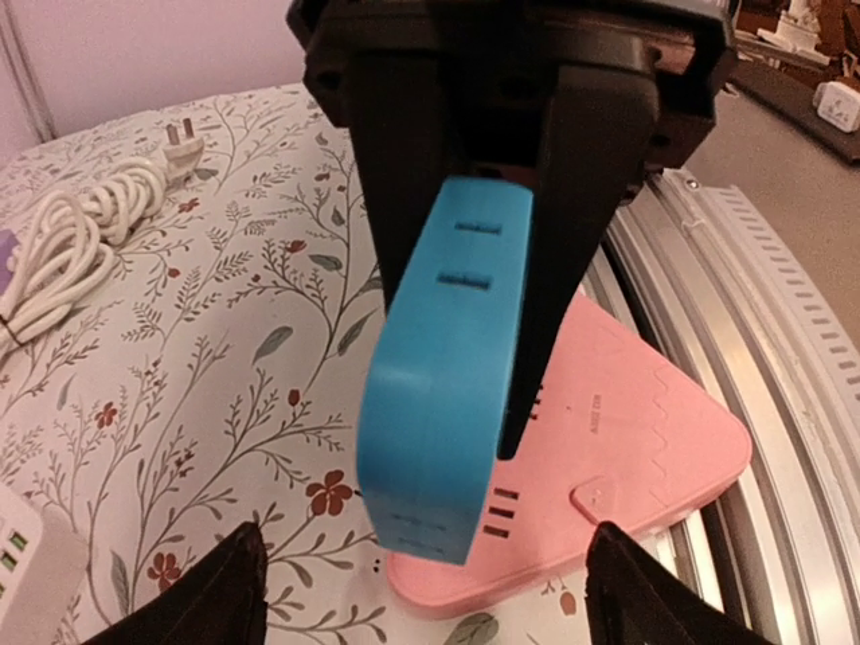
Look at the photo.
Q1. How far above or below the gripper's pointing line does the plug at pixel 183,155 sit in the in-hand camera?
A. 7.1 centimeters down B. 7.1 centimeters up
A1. B.

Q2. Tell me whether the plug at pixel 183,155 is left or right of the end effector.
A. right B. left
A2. B.

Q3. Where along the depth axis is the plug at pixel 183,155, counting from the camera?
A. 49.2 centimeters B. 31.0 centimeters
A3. B.

